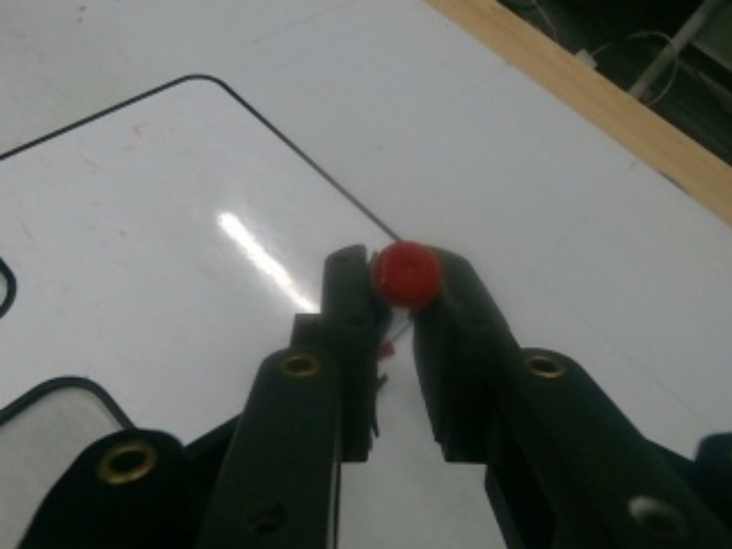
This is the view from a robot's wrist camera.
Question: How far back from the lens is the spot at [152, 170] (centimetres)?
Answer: I'd say 26.3 cm.

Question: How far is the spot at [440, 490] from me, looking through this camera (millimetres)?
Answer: I'd say 215 mm.

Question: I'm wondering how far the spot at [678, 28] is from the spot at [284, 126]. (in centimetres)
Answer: I'd say 152.0 cm.

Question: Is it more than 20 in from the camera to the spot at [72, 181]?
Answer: no

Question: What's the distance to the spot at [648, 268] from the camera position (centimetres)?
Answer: Roughly 30.8 cm from the viewpoint.

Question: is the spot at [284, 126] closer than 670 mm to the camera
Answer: yes

